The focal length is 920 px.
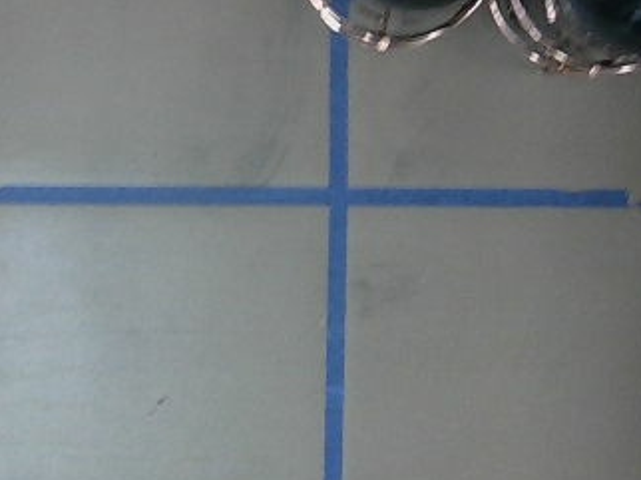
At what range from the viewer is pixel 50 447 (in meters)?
0.512

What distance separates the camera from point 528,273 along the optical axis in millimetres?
484

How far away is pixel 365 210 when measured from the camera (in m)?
0.482

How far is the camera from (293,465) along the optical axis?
507mm

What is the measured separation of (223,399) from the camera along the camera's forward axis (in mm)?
503

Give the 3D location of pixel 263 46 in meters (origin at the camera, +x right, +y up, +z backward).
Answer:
(-0.029, 0.099, -0.470)

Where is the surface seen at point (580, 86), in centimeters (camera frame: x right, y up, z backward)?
(13.5, 7.9, -46.5)

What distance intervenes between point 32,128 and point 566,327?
0.298 meters

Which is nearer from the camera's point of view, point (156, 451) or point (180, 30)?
point (180, 30)

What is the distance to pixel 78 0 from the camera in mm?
471

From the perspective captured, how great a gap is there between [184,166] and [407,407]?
0.571ft

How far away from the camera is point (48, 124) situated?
48.2 centimetres

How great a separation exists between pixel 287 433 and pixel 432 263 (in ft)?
0.393

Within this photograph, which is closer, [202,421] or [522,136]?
[522,136]

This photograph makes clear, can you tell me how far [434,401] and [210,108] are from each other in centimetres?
19.5

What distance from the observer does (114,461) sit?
0.511 metres

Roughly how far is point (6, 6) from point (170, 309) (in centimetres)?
17.6

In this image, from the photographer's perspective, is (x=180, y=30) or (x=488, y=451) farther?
(x=488, y=451)

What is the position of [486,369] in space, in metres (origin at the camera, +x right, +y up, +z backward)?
(0.089, -0.069, -0.494)

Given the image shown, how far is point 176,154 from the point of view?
0.482 m

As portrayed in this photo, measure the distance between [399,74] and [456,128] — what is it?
0.135 feet
